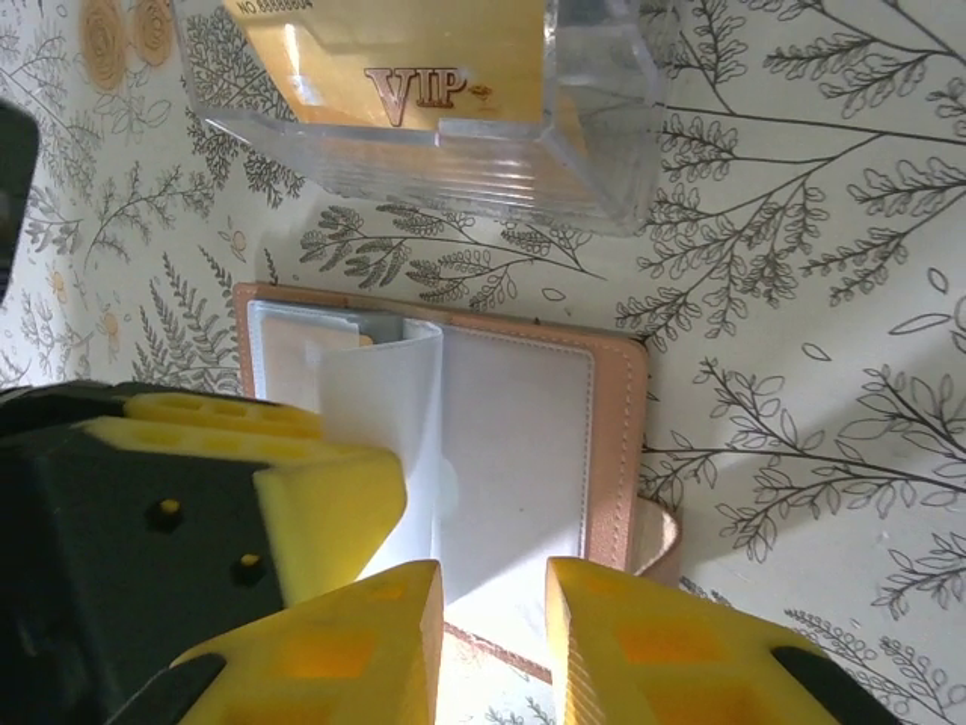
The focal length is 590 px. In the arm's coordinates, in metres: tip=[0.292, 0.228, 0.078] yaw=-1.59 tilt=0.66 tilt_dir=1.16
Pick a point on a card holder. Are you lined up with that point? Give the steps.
Card holder: at (532, 416)
Where the gripper would land if lowered straight down: (634, 470)
Offset right in the picture ≈ -0.026 m
Offset up in the picture ≈ 0.010 m
Picture right, in the arm's axes = (cos(yaw), sin(yaw)) = (cos(-1.59), sin(-1.59)) = (-0.019, -1.000)
Picture up, in the arm's axes = (-sin(yaw), cos(yaw)) = (1.000, -0.019)
Move = offset right · picture right + offset up · picture up = -0.026 · (-0.019, -1.000) + 0.010 · (1.000, -0.019) = (0.010, 0.026) m
Goal = tip + move = (0.292, 0.228) + (0.010, 0.026) = (0.302, 0.254) m
Length of the move = √(0.010² + 0.026²) = 0.028 m
Lined up (within 0.02 m)? 0.028 ≥ 0.02, so no
